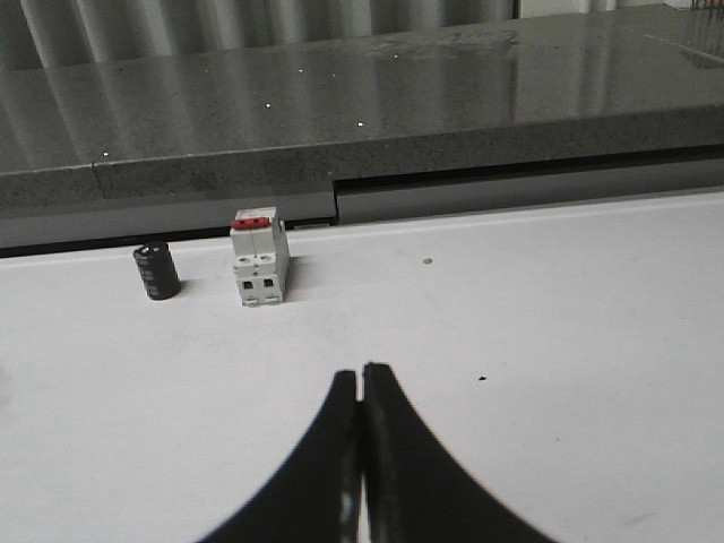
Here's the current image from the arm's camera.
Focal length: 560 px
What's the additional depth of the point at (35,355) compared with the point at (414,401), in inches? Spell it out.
three inches
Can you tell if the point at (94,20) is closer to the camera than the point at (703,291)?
no
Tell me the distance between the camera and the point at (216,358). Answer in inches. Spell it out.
seventeen inches
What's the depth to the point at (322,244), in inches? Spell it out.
twenty-two inches
